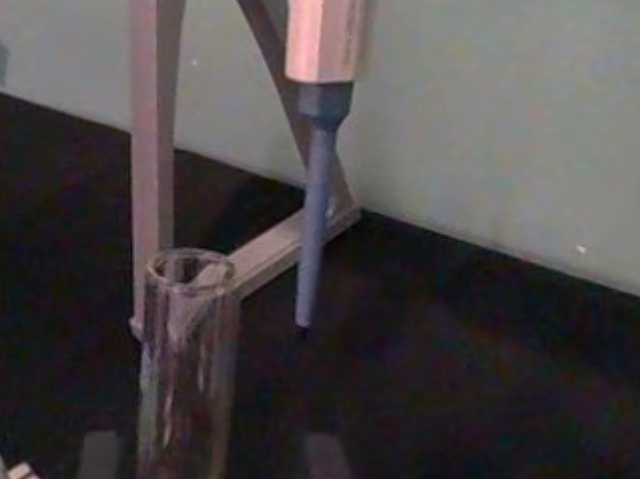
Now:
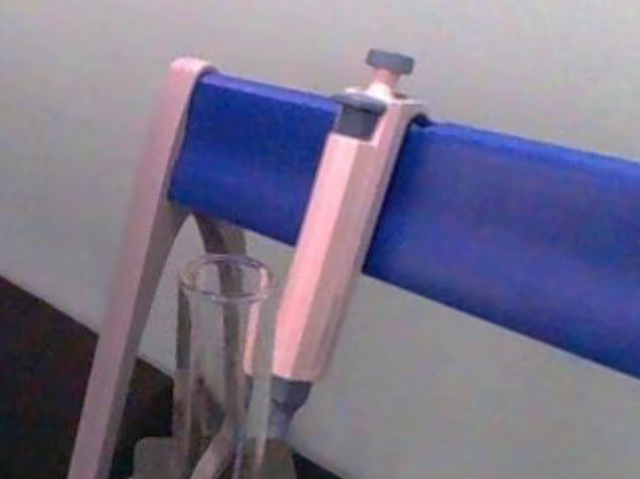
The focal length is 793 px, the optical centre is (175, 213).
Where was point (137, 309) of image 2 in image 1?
[160, 71]
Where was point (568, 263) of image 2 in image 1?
out of view
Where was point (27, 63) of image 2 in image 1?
out of view
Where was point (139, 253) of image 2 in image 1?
[148, 6]
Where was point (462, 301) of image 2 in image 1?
out of view
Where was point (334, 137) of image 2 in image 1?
out of view
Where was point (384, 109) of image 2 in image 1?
out of view
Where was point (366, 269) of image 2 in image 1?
out of view
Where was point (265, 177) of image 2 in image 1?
out of view
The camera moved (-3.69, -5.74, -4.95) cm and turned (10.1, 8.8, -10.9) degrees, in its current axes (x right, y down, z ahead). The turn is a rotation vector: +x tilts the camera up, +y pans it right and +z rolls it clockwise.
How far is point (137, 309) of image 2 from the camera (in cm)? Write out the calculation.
Same point in image 1: (160, 71)
Lens distortion: small
With the camera's turn undone = (160, 71) rotated by (-10.1, -8.8, 10.9) degrees = (52, 199)
Disparity in y = 199 − 309 = -110 px
Pixels from centre = 199 − 213 = -14 px
Depth = (focal length × move down − pixels from centre × move ahead) / disparity = (793 × (-5.74) − (-14) × (-4.95)) / (-110) = (-4551.82 − 69.3) / (-110) = -4621.12 / (-110) = 42.0 cm
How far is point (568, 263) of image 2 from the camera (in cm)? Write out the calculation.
Same point in image 1: out of view, so can't triangulate
Depth by eye ≈ 27.2 cm
